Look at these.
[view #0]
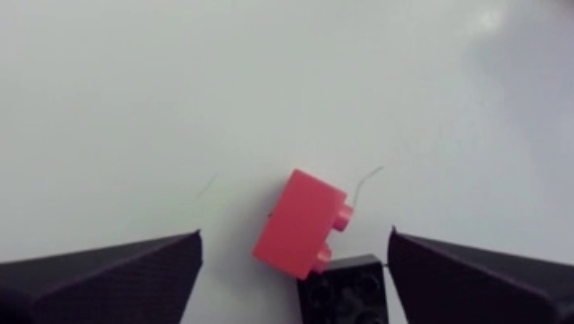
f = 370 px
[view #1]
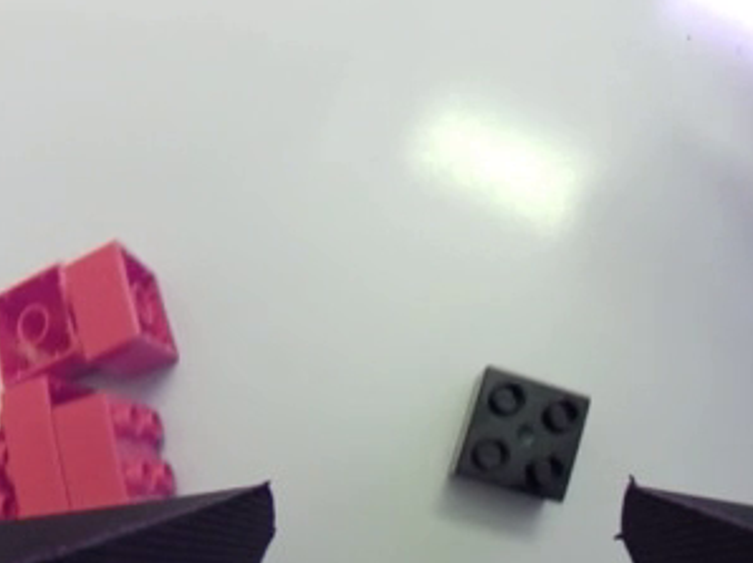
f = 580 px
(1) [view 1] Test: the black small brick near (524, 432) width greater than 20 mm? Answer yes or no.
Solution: Yes.
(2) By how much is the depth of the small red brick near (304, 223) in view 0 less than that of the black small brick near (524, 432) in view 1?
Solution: 39 mm.
